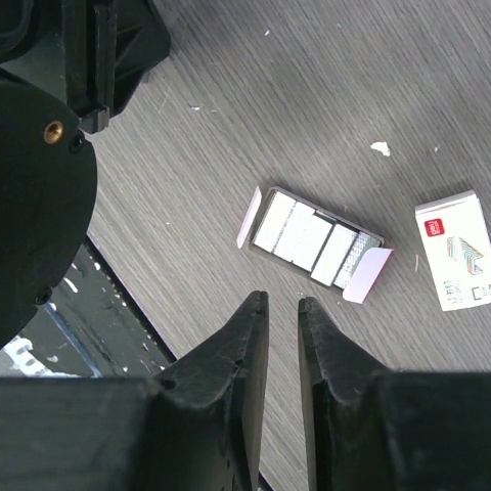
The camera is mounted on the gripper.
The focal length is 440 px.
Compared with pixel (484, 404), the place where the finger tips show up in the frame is higher.
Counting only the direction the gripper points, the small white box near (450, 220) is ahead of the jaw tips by 6.6 centimetres.
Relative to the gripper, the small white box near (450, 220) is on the right.
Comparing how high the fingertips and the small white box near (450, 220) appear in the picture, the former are lower.
